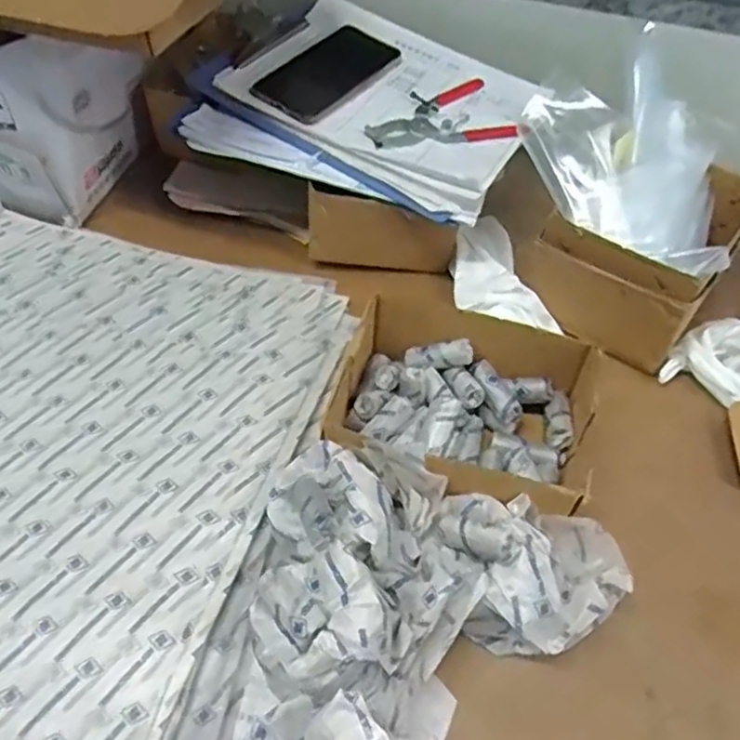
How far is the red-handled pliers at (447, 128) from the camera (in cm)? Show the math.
Opposite edges: (369, 139), (515, 124)
Real size across the line of sight ≈ 14.9 cm
Size in pixels = √((515 − 369)² + (139 − 124)²) = 147 px
Focal length ≈ 680 px
Depth = focal length × real size / size in pixels = 680 × 14.9 / 147 = 68.9 cm
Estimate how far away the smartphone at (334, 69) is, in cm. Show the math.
Opposite edges: (249, 91), (400, 53)
Real size across the line of sight ≈ 16.4 cm
Size in pixels = √((400 − 249)² + (91 − 53)²) = 156 px
Depth = focal length × real size / size in pixels = 680 × 16.4 / 156 = 71.5 cm
